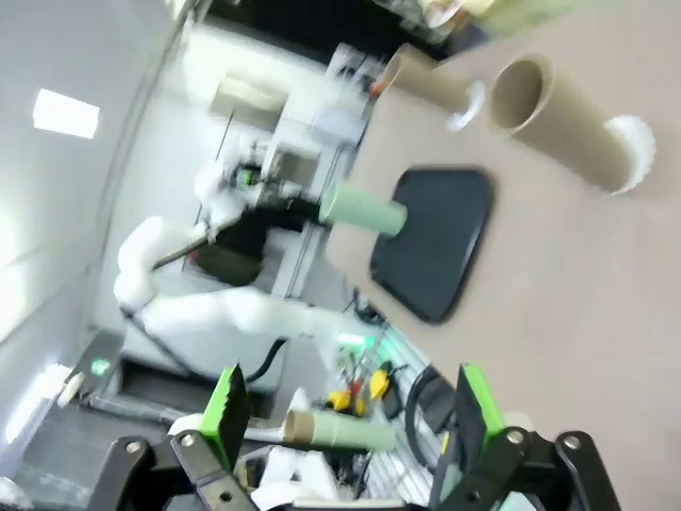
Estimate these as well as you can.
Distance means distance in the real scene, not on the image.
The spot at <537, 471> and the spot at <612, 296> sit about 313mm from each other.
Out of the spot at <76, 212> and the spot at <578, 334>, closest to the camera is the spot at <578, 334>.
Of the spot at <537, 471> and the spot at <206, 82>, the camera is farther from the spot at <206, 82>.
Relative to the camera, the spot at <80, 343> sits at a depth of 3893mm.
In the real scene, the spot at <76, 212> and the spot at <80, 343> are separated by 1764mm, point to point.
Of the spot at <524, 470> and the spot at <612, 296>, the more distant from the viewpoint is the spot at <612, 296>.
